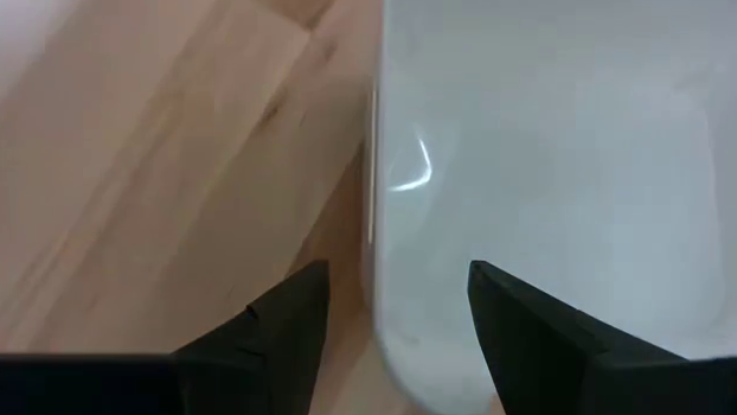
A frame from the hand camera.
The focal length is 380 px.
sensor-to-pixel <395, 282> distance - 0.168 m
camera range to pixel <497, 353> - 0.086 m
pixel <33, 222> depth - 0.153 m
